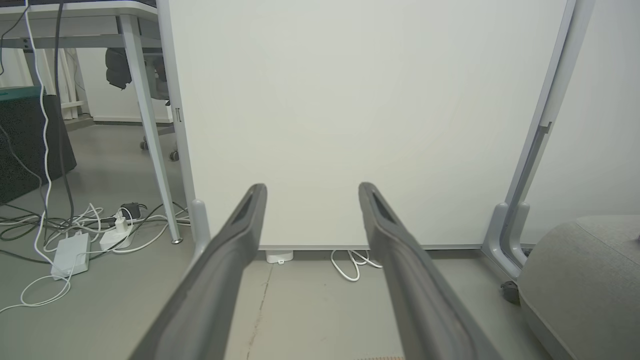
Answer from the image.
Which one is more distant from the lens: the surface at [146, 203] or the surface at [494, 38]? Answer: The surface at [146, 203]
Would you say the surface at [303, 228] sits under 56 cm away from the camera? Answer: No
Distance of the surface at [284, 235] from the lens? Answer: 81.7 cm
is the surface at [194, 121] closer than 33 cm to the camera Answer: No
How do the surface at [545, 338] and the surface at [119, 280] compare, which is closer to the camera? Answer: The surface at [545, 338]
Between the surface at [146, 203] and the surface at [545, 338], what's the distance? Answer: 165.3 cm
